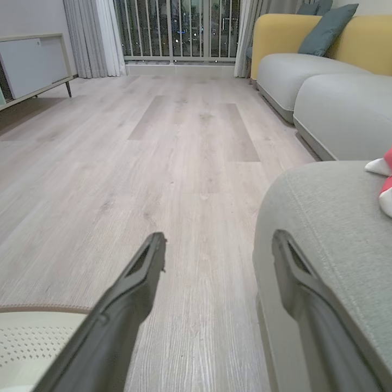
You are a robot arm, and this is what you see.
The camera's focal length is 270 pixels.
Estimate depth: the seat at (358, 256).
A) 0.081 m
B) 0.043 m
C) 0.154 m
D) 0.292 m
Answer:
D)
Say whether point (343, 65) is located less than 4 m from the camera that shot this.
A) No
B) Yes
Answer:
B)
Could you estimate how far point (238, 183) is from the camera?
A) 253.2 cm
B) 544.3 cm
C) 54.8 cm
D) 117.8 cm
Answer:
D)
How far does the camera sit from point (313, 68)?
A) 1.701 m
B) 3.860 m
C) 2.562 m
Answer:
A)
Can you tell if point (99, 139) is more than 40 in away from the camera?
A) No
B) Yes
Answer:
B)
